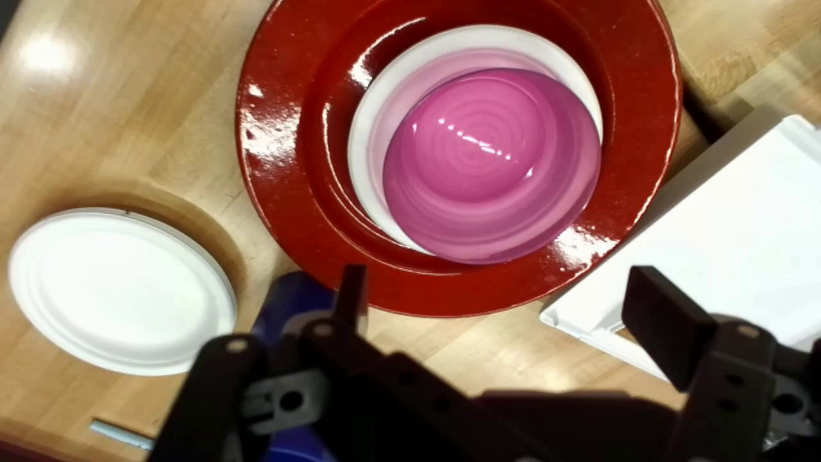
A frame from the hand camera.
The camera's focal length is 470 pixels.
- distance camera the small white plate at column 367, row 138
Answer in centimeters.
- Approx. 28 centimeters.
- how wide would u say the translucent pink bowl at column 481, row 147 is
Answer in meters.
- Approx. 0.12 meters.
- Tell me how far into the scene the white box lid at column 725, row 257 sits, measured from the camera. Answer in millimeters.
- Approx. 343 millimeters.
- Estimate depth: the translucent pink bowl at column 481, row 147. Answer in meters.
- Approx. 0.30 meters.
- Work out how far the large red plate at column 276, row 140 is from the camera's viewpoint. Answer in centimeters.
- Approx. 28 centimeters.
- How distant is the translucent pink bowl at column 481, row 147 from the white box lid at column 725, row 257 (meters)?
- Approx. 0.20 meters.
